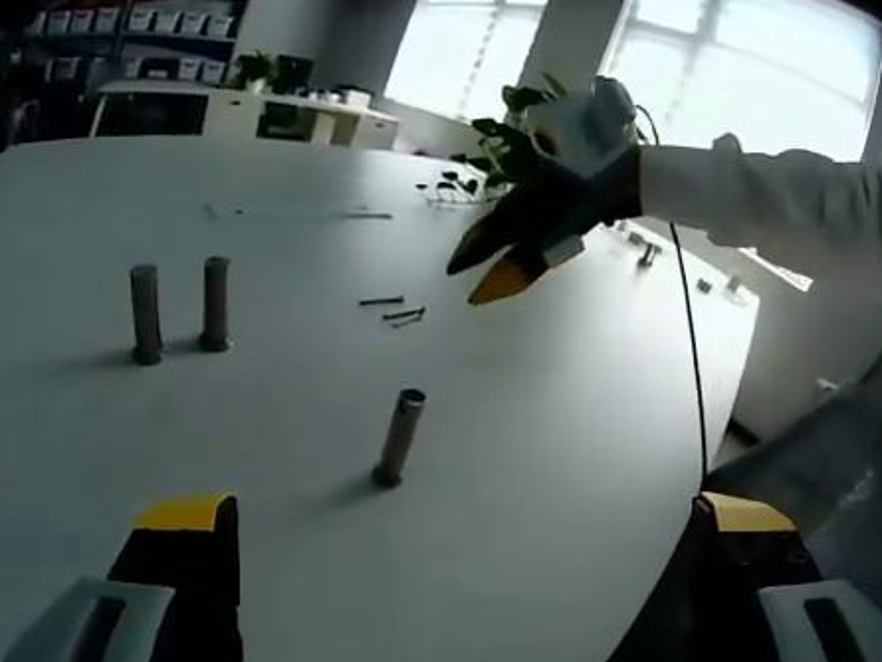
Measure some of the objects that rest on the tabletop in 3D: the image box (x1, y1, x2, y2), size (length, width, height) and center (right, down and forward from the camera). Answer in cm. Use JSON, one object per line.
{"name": "dark metal cylinder", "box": [373, 388, 426, 488], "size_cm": [1.4, 1.1, 6.2], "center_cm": [-2.4, 5.9, 21.8]}

